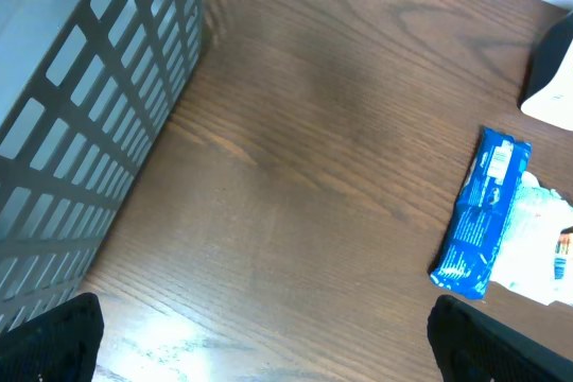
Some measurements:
What is the fingertip distance to the blue packet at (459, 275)? Give it in centimeters. No need to be exact. Leave out the unit.
=> 34
